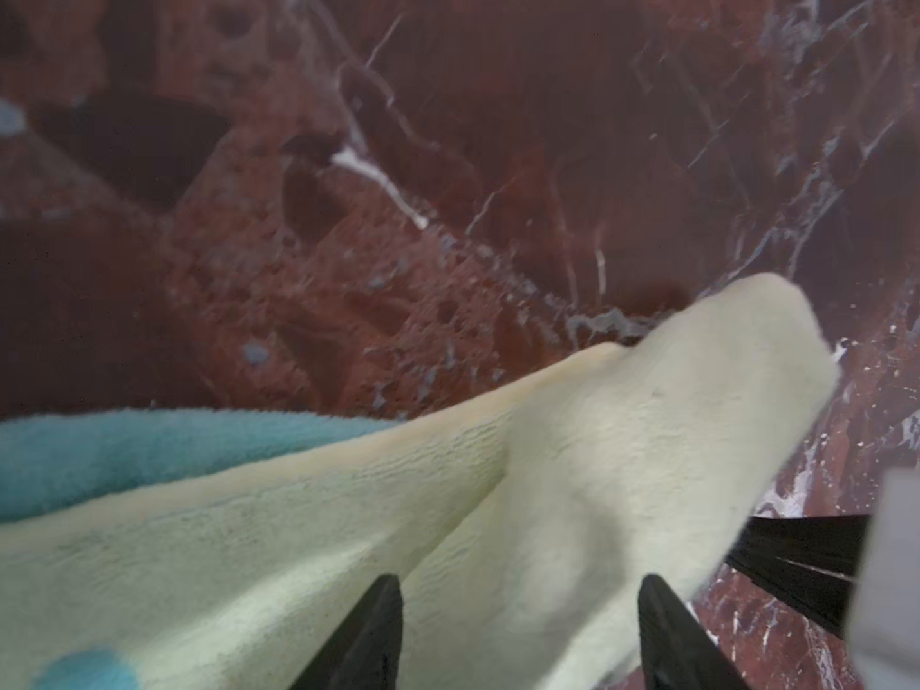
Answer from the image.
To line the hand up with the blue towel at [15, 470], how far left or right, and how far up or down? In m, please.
left 0.100 and up 0.030
